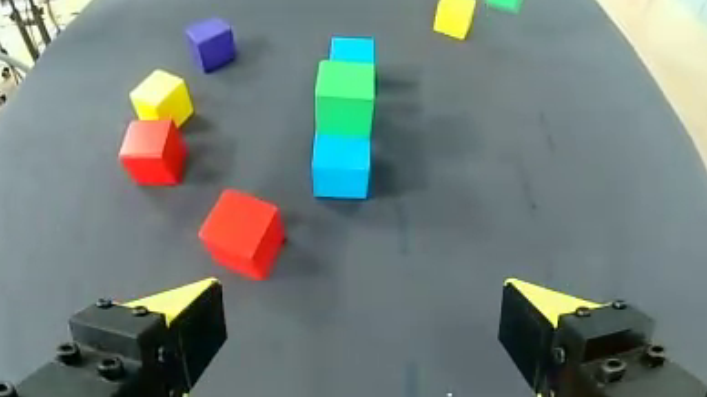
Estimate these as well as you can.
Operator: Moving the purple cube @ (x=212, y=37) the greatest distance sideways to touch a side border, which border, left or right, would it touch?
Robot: right
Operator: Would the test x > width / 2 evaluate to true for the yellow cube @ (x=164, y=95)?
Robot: no
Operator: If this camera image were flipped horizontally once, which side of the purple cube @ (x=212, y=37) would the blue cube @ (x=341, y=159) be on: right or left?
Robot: left
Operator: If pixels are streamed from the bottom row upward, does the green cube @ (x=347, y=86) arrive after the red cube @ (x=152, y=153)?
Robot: yes
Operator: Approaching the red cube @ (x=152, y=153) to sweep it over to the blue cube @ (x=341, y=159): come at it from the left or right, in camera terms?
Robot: left
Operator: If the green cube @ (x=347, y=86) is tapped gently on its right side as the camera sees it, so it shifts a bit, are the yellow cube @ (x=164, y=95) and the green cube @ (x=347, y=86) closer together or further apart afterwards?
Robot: closer together
